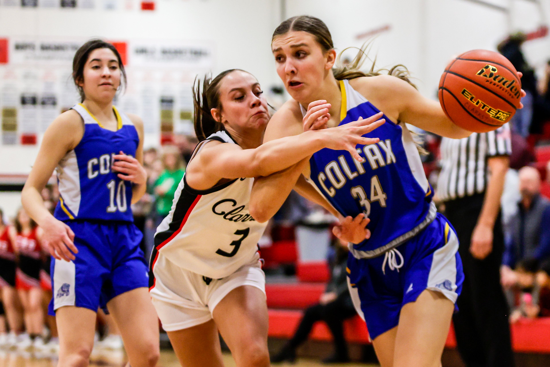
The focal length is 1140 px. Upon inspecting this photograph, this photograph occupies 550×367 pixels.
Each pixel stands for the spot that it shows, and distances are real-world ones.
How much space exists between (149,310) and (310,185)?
47.3 inches

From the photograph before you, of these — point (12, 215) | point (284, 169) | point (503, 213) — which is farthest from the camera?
point (12, 215)

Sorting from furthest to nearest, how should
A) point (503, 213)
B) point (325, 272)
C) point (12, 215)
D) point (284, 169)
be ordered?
point (12, 215) > point (325, 272) > point (503, 213) > point (284, 169)

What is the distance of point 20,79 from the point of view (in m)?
21.3

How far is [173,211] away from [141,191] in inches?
45.2

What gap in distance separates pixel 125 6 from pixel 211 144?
1761 cm

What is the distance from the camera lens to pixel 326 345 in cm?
1305

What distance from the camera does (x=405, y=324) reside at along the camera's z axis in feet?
15.9

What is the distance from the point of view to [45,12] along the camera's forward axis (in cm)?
2161

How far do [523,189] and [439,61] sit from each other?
9485 mm

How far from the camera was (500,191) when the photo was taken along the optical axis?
8008 millimetres

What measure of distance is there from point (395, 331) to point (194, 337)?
111cm

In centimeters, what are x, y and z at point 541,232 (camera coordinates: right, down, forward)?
(257, 48, 1102)

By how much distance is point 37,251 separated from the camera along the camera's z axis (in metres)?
16.3

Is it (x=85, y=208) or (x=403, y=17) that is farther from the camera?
(x=403, y=17)

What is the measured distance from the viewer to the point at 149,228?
48.3 ft

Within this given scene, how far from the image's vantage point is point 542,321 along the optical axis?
396 inches

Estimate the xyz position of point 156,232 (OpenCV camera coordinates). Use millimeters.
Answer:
(-614, 251, 5895)

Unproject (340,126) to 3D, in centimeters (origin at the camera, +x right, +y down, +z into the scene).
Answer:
(27, -24, 471)

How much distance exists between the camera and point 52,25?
70.7 feet

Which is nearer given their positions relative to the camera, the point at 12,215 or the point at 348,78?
the point at 348,78

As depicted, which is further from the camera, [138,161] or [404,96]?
[138,161]

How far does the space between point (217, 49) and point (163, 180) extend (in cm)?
909
